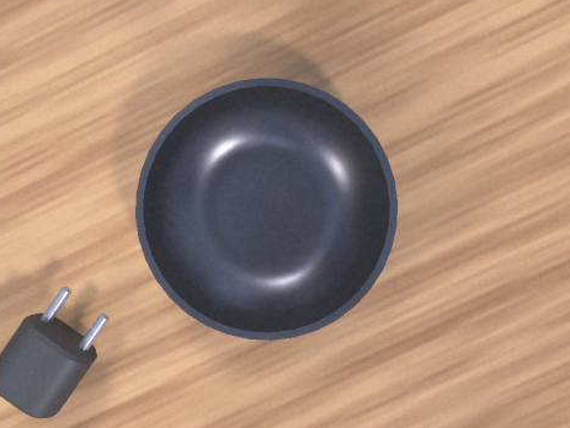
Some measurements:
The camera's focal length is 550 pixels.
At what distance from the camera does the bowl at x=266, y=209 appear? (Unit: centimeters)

23 cm

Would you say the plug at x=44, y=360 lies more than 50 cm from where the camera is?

Nope

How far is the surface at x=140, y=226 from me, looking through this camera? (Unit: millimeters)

207 mm

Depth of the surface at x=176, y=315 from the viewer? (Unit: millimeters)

231 mm

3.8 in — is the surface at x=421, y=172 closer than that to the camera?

Nope

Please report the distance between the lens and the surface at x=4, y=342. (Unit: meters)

0.23 m

